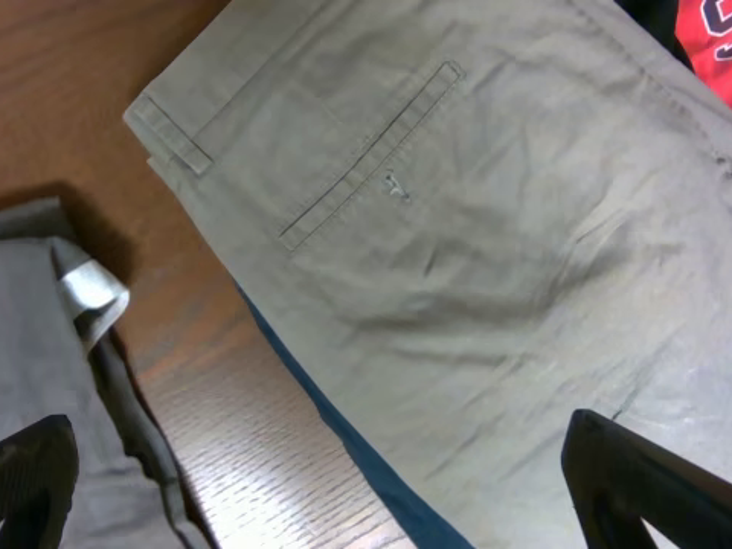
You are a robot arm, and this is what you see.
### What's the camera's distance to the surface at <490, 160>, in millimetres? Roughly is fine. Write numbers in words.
two hundred eighty-six millimetres

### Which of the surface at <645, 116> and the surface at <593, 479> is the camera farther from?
the surface at <645, 116>

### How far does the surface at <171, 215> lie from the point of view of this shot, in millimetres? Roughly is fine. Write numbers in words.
two hundred seventy-nine millimetres

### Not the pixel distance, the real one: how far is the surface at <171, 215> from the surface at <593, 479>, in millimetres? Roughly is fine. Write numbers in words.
two hundred fifty-five millimetres

